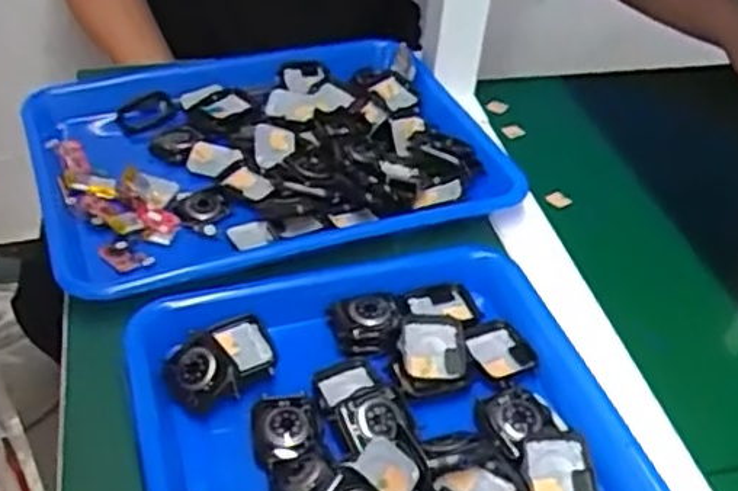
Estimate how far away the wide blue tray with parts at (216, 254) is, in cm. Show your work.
Endpoints: (48, 251), (510, 158)
Actual size ~ 37.7 cm
Size in the image = sqrt((510 - 48)**2 + (251 - 158)**2) = 471 px
Focal length ~ 830 px
Distance from the camera = focal length * actual size / size in the image = 830 * 37.7 / 471 = 66.4 cm
